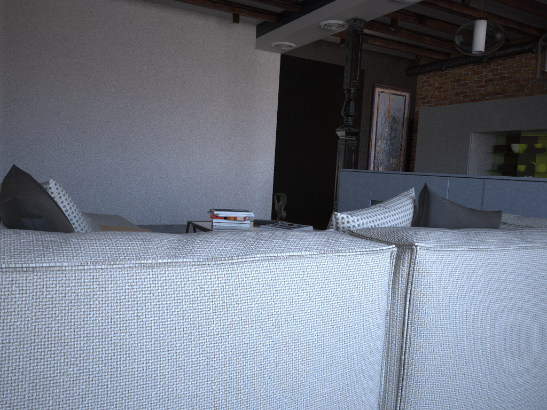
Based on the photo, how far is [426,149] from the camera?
680 centimetres

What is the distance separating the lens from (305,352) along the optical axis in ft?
3.12

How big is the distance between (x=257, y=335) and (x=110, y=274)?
0.29 metres

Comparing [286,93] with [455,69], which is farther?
[286,93]

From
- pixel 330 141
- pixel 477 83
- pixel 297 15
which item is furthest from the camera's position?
pixel 330 141

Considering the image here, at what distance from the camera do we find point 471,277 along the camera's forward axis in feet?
3.96

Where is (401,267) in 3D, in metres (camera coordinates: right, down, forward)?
(0.31, 0.14, 1.13)

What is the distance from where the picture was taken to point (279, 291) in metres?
0.93

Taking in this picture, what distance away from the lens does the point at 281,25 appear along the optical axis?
19.1 ft

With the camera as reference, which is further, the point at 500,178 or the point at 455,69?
the point at 455,69

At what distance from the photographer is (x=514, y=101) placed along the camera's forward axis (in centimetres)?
559

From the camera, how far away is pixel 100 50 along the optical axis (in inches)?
218

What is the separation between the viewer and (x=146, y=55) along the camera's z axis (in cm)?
580

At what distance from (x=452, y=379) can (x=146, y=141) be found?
530 cm

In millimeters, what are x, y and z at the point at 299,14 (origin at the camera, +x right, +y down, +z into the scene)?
(299, -2237, 5462)

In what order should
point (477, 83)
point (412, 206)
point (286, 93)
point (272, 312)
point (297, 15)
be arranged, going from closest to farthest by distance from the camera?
point (272, 312)
point (412, 206)
point (297, 15)
point (477, 83)
point (286, 93)

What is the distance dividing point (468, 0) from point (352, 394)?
15.3 ft

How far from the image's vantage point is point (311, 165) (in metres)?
8.70

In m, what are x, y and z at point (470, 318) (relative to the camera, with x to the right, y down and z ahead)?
(0.50, 0.28, 1.19)

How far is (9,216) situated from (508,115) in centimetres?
577

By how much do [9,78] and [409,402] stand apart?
545 cm

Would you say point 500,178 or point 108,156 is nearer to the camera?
point 500,178

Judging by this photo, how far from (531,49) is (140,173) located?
5.08 meters
